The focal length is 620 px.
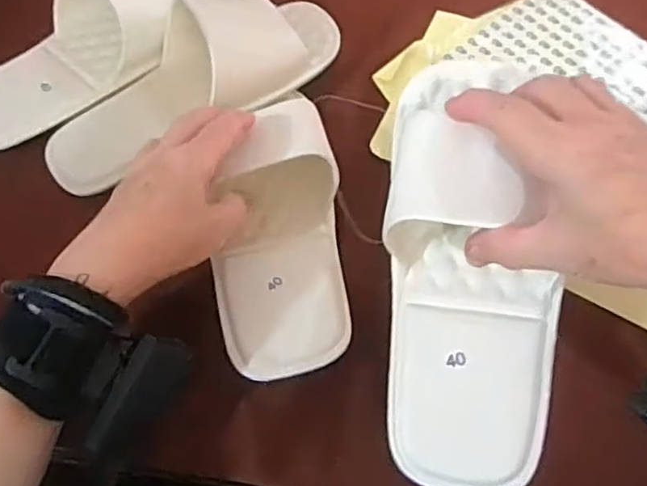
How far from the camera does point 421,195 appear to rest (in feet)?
1.063

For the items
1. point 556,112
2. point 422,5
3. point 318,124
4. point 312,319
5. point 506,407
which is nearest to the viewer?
point 556,112

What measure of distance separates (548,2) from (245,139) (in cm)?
31.0

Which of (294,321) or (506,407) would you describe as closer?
(506,407)

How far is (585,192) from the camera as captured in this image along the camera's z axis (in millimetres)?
262

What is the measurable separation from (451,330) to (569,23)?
332 mm

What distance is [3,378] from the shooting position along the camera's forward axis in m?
0.309

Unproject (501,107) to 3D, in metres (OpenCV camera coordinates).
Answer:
(0.086, -0.066, 0.299)

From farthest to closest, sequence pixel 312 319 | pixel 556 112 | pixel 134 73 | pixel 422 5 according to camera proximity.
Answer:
pixel 422 5
pixel 134 73
pixel 312 319
pixel 556 112

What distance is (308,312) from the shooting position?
0.387 meters

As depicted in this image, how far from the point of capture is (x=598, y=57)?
505 mm

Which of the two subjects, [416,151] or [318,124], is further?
[318,124]

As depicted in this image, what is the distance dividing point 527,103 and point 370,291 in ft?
0.534

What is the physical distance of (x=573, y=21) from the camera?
526 mm

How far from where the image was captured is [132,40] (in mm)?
485

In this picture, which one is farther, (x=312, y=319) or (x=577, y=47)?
(x=577, y=47)

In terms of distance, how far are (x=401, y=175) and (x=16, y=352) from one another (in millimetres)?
214

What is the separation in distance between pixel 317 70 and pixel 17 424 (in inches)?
12.61

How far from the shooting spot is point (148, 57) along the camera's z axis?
506 millimetres

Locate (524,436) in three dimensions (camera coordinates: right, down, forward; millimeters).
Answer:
(105, 100, 325)

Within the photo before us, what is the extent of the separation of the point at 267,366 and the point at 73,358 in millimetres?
107

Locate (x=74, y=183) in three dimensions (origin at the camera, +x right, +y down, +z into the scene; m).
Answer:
(-0.183, -0.044, 0.462)

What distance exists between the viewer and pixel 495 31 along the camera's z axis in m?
0.524
